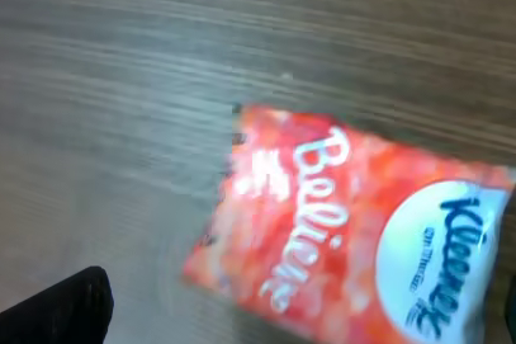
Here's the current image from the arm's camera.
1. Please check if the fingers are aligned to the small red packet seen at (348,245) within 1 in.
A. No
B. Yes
B
